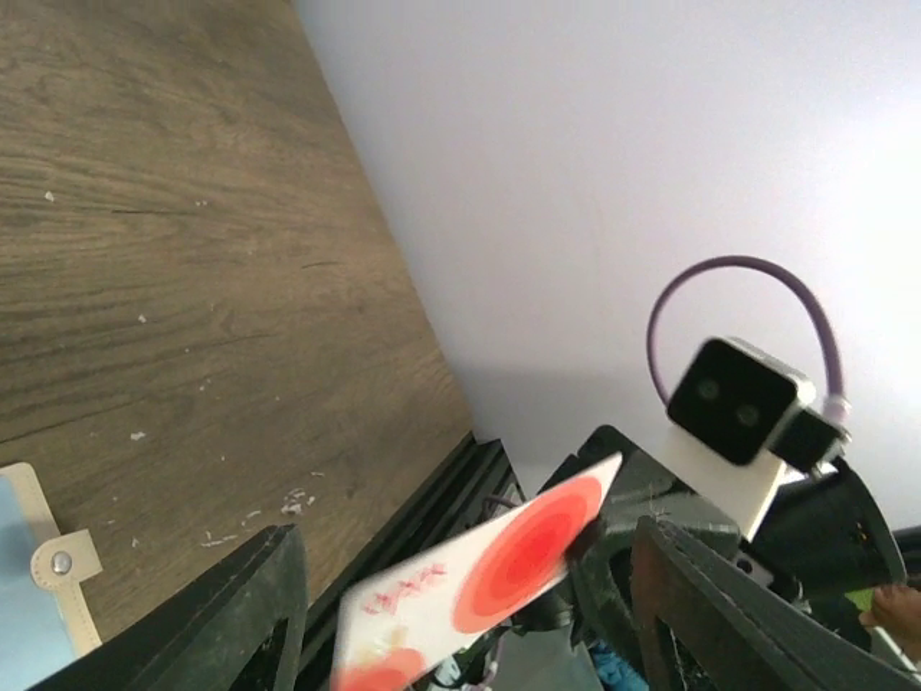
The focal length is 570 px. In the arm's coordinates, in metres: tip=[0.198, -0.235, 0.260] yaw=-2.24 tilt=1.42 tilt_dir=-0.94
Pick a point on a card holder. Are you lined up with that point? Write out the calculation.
Card holder: at (46, 622)
Where the gripper would land, going straight down: (342, 592)
Offset right in the image ~ 0.050 m (measured parallel to the ground, though from here the point appears left of the landing spot)
Offset up in the image ~ 0.056 m (measured parallel to the ground, though from here the point appears below the landing spot)
Image right, in the arm's axes = (cos(yaw), sin(yaw)) = (cos(-2.24), sin(-2.24)) = (-0.620, -0.784)
Image up, in the arm's axes = (-sin(yaw), cos(yaw)) = (0.784, -0.620)
Move = offset right * image right + offset up * image up = 0.050 * (-0.620, -0.784) + 0.056 * (0.784, -0.620) = (0.013, -0.074) m
Target = tip + move = (0.198, -0.235) + (0.013, -0.074) = (0.211, -0.309) m
Distance to move = sqrt(0.013**2 + (-0.074)**2) = 0.075 m
Lined up (within 0.02 m)? 0.075 >= 0.02, so no
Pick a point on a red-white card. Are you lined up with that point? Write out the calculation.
Red-white card: at (407, 618)
Where the gripper would land, going straight down: (342, 592)
Offset right in the image ~ 0.025 m
Offset up in the image ~ 0.005 m (measured parallel to the ground, though from here the point appears below the landing spot)
Image right, in the arm's axes = (cos(yaw), sin(yaw)) = (cos(-2.24), sin(-2.24)) = (-0.620, -0.784)
Image up, in the arm's axes = (-sin(yaw), cos(yaw)) = (0.784, -0.620)
Move = offset right * image right + offset up * image up = 0.025 * (-0.620, -0.784) + 0.005 * (0.784, -0.620) = (-0.012, -0.023) m
Target = tip + move = (0.198, -0.235) + (-0.012, -0.023) = (0.186, -0.258) m
Distance to move = sqrt((-0.012)**2 + (-0.023)**2) = 0.026 m
Lined up (within 0.02 m)? 0.026 >= 0.02, so no
